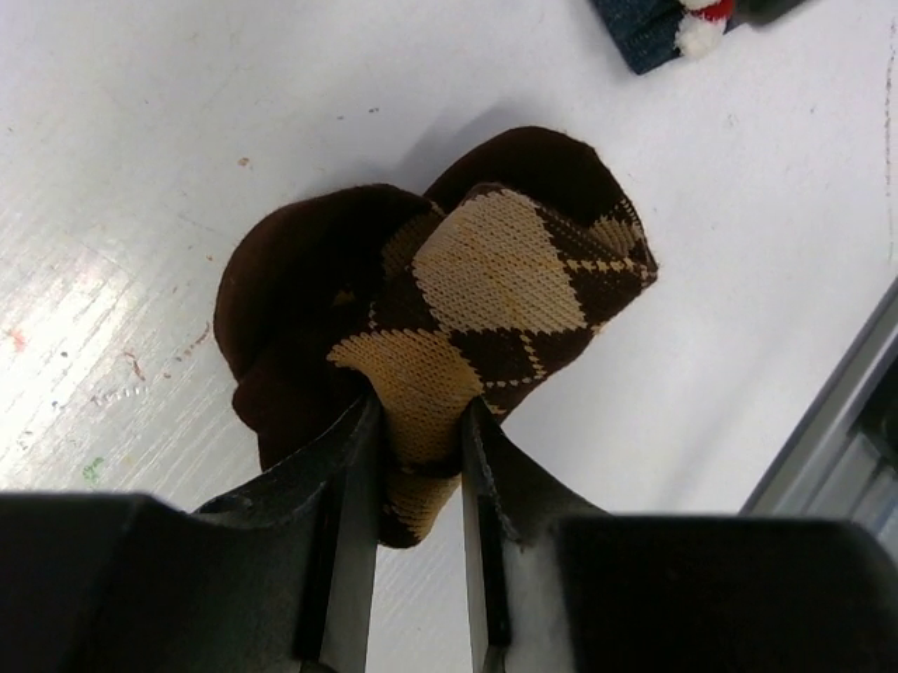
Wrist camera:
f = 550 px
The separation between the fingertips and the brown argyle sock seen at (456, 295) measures 3.9 centimeters.
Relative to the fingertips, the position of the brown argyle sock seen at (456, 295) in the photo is higher.
